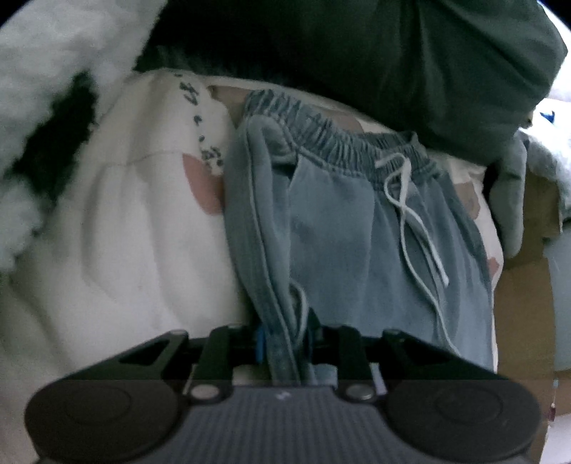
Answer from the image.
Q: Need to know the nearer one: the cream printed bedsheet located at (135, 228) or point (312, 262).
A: the cream printed bedsheet located at (135, 228)
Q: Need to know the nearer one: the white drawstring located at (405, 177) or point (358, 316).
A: point (358, 316)
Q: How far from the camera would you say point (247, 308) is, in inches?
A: 6 inches
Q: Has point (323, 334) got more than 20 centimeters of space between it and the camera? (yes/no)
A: no
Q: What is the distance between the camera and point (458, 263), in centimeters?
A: 31 centimeters
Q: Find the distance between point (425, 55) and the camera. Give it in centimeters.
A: 21 centimeters
